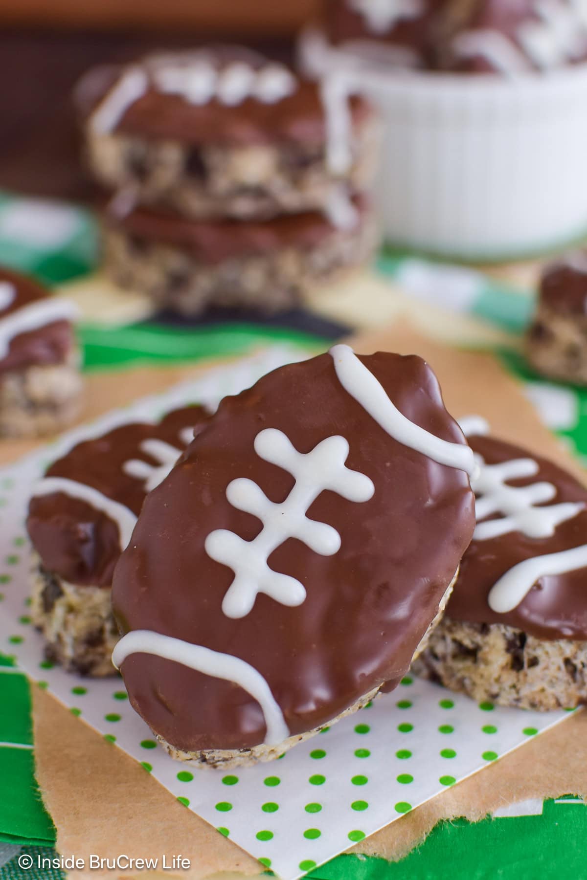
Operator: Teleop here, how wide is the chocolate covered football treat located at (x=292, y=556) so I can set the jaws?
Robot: about 52 mm
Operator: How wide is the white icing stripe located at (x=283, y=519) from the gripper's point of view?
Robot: about 22 mm
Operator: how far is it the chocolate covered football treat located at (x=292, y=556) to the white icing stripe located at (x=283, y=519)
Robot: about 7 mm
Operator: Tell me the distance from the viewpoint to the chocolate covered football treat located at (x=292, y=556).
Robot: about 265 mm
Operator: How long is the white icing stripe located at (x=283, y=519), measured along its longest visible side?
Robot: about 37 mm
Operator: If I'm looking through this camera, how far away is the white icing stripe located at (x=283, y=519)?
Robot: about 267 mm
